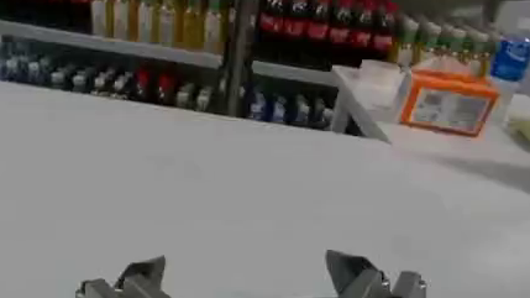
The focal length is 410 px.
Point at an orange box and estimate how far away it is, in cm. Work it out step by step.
Pixel: (446, 100)
Edge pixels: (399, 94), (492, 110)
Apparent size = sqrt((492 - 399)**2 + (110 - 94)**2) = 94 px
Physical size ~ 16.0 cm
Distance from the camera = focal length * physical size / apparent size = 410 * 16.0 / 94 = 69.8 cm
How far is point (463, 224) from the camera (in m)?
0.447
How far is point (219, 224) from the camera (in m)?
0.378
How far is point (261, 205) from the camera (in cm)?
41.8
